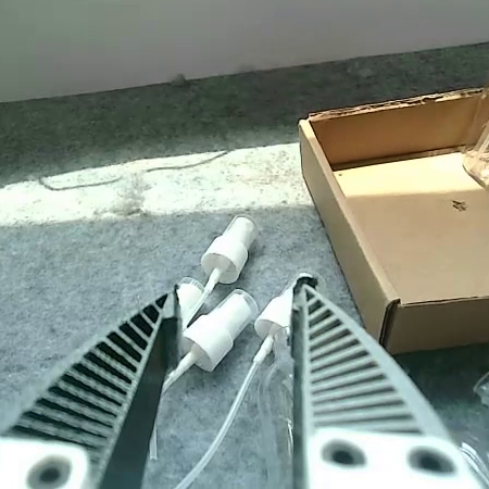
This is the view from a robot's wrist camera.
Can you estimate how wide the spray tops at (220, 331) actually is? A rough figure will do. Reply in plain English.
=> roughly 2 cm
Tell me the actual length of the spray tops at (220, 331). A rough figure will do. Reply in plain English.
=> 4 cm or so.
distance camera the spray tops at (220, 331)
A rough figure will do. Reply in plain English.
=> The camera is 24 cm from the spray tops at (220, 331).
